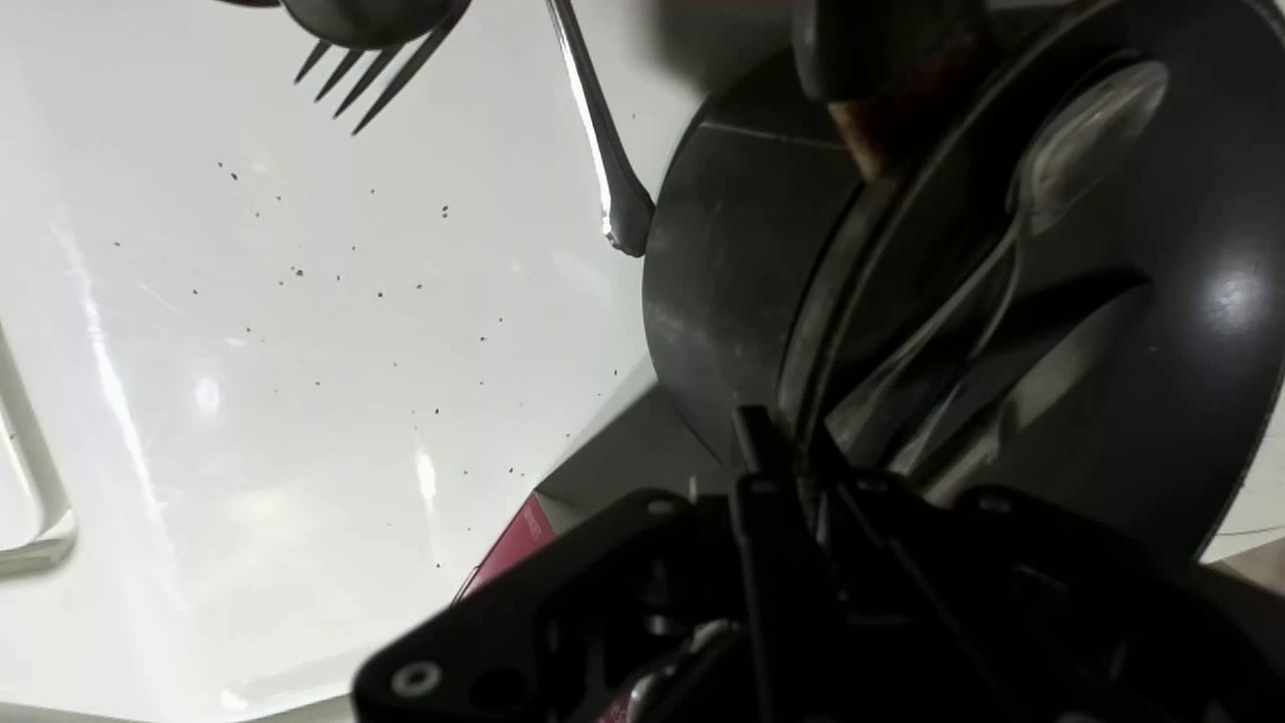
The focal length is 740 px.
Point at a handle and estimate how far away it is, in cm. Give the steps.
Location: (622, 194)
Edge pixels: (586, 44), (637, 256)
Span in pixels = √((637 − 586)² + (256 − 44)²) = 218 px
Real span ≈ 7.4 cm
Distance = focal length × real span ÷ span in pixels = 740 × 7.4 ÷ 218 = 25.1 cm
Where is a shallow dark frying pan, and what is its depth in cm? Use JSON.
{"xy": [1135, 455], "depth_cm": 24.9}
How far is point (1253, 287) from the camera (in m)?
0.22
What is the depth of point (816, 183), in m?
0.18
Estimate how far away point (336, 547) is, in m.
0.28
